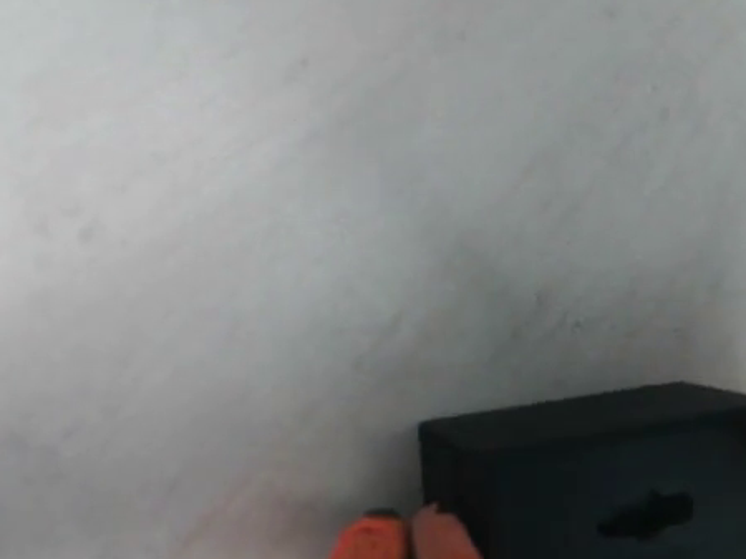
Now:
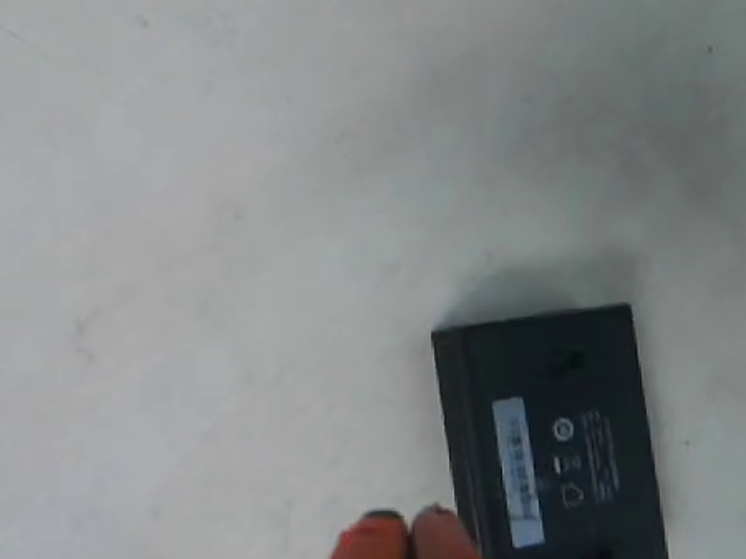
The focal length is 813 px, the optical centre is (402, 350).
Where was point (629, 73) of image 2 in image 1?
out of view
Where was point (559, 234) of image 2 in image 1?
[628, 241]
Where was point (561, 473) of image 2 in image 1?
out of view
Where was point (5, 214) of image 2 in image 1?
out of view
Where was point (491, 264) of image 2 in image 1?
[513, 297]
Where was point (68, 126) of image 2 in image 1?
out of view
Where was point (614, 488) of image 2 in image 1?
out of view
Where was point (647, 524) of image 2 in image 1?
out of view
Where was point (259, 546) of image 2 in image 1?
out of view
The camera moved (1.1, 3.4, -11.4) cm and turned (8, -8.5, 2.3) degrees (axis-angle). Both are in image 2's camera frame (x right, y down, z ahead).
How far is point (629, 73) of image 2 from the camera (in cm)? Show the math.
Match in image 1: out of view, so can't triangulate
Depth ≈ 25.6 cm
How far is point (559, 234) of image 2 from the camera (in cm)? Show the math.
Match in image 1: (628, 241)
Lens distortion: small
With the camera's turn undone = (628, 241) rotated by (-8, 8.5, -2.3) degrees = (759, 341)
Parallax in x = 759 - 559 = 200 px
Pixels from centre = 759 - 402 = 357 px
Depth = (focal length · move right - pixels from centre · move ahead) / parallax = (813 · 1.1 - 357 · (-11.4)) / 200 = (894.3 - (-4069.8)) / 200 = 4964.1 / 200 = 24.8 cm
